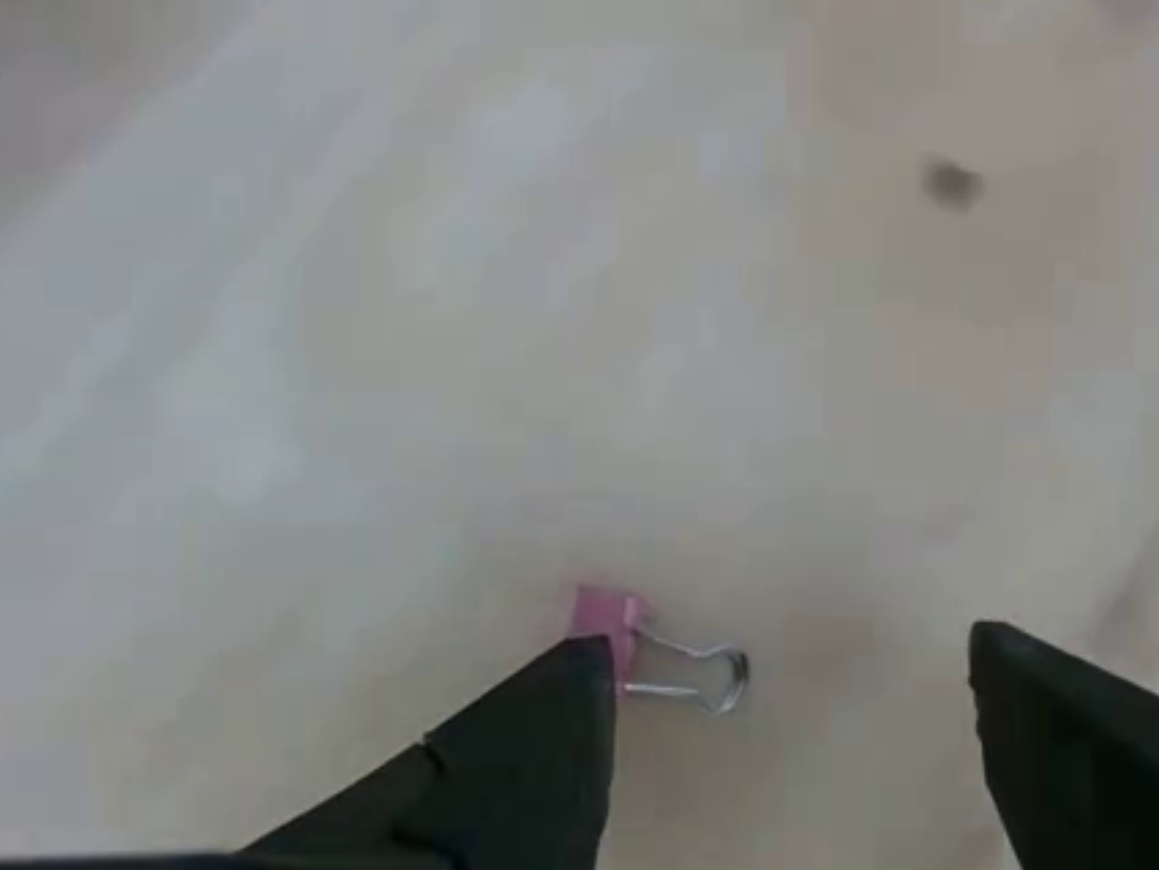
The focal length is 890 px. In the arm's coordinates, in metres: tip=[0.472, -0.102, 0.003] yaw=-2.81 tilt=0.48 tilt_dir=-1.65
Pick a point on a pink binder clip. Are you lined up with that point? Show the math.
Pink binder clip: at (609, 615)
Going straight down, the gripper lands at: (768, 649)
Error right in the picture ≈ -0.021 m
Error up in the picture ≈ 0.005 m
Picture right, in the arm's axes = (cos(yaw), sin(yaw)) = (cos(-2.81), sin(-2.81)) = (-0.946, -0.326)
Picture up, in the arm's axes = (-sin(yaw), cos(yaw)) = (0.326, -0.946)
Move = error right · picture right + error up · picture up = -0.021 · (-0.946, -0.326) + 0.005 · (0.326, -0.946) = (0.021, 0.002) m
Goal = tip + move = (0.472, -0.102) + (0.021, 0.002) = (0.493, -0.100) m
Distance to move = √(0.021² + 0.002²) = 0.021 m
Lined up (within 0.02 m)? 0.021 ≥ 0.02, so no
